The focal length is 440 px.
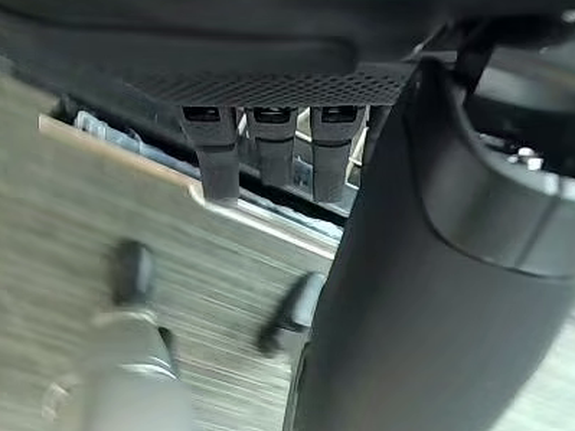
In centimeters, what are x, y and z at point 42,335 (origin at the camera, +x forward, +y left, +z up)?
(73.9, 39.4, -19.2)

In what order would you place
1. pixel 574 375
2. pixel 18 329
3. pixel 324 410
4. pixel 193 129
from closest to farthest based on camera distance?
pixel 324 410
pixel 193 129
pixel 18 329
pixel 574 375

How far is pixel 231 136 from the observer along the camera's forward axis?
0.151 metres

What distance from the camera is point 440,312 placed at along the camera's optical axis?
6.7 centimetres

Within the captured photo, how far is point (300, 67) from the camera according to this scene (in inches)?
2.58

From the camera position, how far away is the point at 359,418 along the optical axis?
0.083 meters

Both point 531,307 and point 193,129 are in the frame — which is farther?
point 193,129

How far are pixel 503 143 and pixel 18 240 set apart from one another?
770 mm

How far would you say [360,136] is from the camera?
0.176m

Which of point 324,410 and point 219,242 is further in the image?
point 219,242

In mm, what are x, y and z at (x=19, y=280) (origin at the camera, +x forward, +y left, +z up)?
(709, 415, -100)

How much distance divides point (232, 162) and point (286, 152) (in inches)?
0.95

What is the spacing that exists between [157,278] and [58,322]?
0.166 meters

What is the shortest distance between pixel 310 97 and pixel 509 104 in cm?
4.2

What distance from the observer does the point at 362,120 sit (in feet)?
0.495

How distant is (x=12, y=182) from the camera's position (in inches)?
26.37

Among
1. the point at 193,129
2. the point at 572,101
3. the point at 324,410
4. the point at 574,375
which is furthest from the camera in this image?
the point at 574,375

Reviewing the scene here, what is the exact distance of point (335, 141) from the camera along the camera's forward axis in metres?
0.160

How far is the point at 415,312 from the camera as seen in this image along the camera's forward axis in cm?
6.9

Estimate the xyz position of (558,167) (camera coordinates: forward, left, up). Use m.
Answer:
(0.062, -0.039, 0.007)

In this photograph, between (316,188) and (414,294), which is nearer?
(414,294)

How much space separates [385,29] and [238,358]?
839 millimetres

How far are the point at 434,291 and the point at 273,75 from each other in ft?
0.144
